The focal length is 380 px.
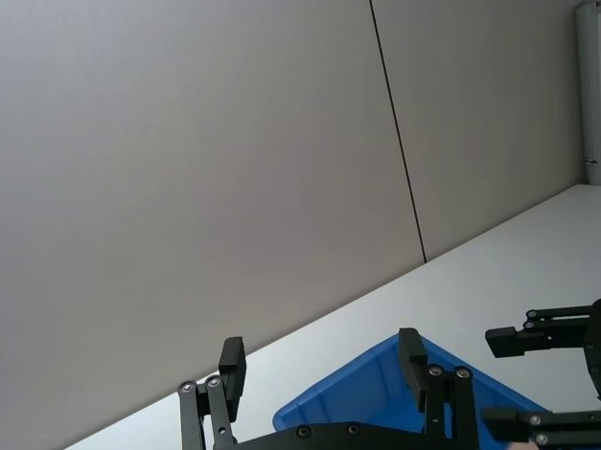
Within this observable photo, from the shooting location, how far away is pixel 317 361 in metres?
0.525

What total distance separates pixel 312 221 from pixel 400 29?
33.3cm

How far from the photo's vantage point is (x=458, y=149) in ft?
2.205

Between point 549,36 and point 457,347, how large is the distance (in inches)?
24.14

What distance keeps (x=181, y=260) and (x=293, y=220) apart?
17.3cm

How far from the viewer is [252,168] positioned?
21.14 inches

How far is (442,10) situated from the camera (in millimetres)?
603

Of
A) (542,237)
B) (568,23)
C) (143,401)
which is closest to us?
(143,401)

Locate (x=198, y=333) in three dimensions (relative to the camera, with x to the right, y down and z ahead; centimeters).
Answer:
(-14.8, 15.9, 55.3)

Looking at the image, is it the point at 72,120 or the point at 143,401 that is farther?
the point at 143,401

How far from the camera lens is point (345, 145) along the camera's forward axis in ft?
1.927

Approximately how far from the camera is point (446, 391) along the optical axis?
15.5cm

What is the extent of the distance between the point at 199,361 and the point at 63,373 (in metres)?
0.174

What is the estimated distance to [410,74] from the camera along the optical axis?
0.607m

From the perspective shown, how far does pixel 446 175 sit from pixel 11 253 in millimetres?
658

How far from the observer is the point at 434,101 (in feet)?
2.081

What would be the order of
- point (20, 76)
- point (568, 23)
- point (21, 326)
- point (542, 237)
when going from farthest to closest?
point (568, 23), point (542, 237), point (21, 326), point (20, 76)

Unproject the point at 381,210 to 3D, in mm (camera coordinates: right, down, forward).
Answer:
(135, -25, 637)

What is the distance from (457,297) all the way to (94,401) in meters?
0.535

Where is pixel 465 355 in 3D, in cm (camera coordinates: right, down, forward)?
(20.0, 15.8, 45.7)

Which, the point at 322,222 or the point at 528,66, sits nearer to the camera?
the point at 322,222

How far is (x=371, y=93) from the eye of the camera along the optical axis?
0.588 m
